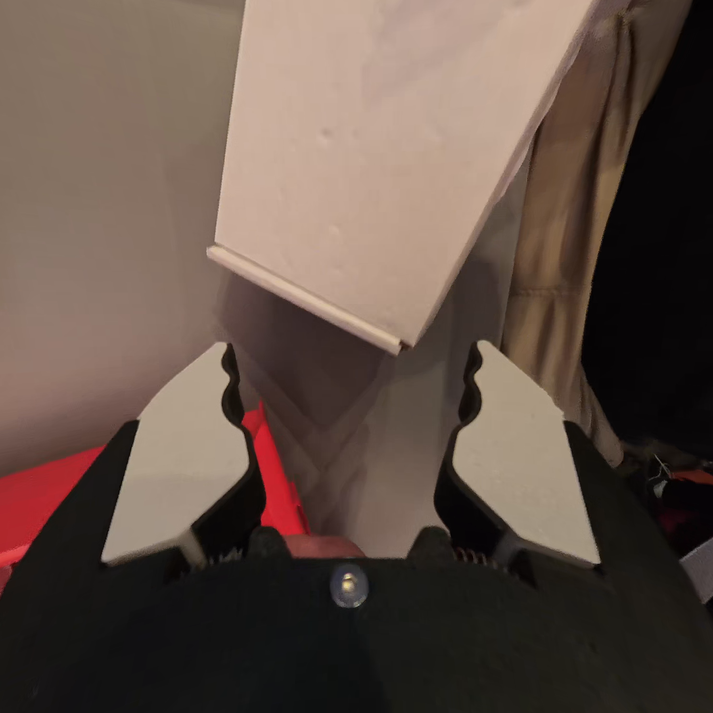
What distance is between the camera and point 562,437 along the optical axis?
0.080 metres

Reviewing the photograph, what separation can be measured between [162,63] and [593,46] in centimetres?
31.1

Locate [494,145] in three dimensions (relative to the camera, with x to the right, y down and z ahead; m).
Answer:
(0.040, -0.062, 0.096)

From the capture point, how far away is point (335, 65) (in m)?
0.098

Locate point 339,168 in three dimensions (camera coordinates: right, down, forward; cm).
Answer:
(-0.6, -6.3, 11.0)

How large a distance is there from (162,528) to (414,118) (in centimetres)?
12.4

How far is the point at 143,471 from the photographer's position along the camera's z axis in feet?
0.227

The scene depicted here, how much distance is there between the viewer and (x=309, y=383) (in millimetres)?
223

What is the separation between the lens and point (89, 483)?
6.7 cm

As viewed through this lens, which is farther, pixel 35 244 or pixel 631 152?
pixel 631 152

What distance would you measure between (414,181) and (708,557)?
48.7 cm

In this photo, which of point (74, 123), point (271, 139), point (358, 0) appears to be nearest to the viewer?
point (358, 0)

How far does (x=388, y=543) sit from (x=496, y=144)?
0.298m

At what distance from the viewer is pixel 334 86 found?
100 mm

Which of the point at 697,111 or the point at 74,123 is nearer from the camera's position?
the point at 74,123

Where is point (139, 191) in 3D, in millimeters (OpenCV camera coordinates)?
(-114, -86, 167)

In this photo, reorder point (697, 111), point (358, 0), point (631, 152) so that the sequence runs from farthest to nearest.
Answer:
point (631, 152), point (697, 111), point (358, 0)

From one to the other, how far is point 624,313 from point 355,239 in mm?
260

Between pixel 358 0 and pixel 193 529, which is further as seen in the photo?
pixel 358 0

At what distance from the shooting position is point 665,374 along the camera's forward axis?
0.827ft

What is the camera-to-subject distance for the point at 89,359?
0.577 feet

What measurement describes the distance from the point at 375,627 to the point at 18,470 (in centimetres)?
23.8

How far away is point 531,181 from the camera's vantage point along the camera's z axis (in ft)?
0.870
